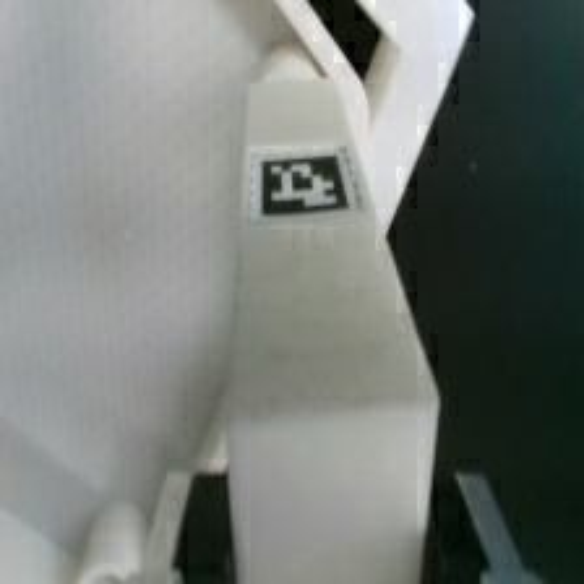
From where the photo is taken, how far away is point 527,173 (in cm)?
20.4

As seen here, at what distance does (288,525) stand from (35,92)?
168mm

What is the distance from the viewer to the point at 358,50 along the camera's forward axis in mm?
183

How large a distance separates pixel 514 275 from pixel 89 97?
8.33 inches

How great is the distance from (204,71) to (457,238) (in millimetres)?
131

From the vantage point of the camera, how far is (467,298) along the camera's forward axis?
0.716 feet

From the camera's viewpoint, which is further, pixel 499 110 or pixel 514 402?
pixel 514 402

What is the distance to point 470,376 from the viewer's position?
0.756 ft

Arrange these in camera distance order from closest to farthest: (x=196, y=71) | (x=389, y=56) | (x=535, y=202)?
(x=389, y=56)
(x=196, y=71)
(x=535, y=202)

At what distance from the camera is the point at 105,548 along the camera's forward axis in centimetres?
21.6

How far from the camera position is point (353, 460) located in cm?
6.6

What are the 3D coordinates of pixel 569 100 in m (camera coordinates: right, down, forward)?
(0.131, -0.050, 0.197)

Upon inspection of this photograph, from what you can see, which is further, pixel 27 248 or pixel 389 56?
pixel 27 248

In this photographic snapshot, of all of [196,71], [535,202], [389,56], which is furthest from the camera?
[535,202]

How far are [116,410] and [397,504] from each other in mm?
184

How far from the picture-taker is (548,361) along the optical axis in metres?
0.232

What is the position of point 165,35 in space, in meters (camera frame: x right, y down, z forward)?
(-0.055, -0.060, 0.174)

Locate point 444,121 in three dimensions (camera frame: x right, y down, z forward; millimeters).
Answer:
(70, -44, 195)

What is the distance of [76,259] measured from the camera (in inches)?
7.65

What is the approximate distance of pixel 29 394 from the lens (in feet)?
0.686

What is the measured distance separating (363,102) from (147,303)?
11.6 cm

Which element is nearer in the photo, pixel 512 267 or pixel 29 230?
pixel 29 230

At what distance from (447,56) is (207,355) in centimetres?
13.5
